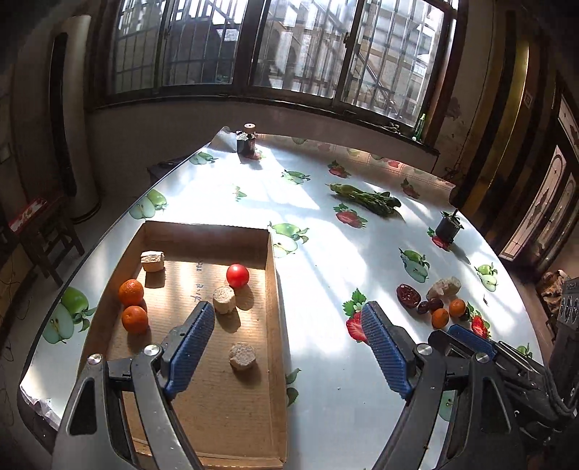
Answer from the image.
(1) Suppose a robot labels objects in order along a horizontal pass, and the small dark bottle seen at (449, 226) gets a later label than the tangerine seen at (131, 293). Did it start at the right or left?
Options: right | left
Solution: left
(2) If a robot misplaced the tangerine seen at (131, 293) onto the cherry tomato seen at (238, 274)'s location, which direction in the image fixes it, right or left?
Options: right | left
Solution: left
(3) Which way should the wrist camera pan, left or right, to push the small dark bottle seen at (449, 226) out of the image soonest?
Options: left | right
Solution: left
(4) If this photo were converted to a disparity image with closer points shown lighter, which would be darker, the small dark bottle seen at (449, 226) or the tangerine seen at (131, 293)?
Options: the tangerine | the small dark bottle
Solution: the small dark bottle
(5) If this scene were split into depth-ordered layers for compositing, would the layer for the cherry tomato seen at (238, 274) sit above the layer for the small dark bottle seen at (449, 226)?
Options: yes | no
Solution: yes
